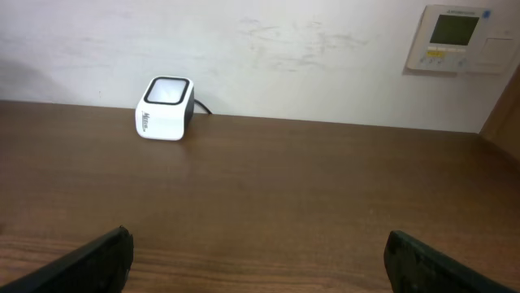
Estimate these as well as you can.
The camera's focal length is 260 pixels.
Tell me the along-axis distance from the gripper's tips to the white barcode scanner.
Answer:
40.7cm
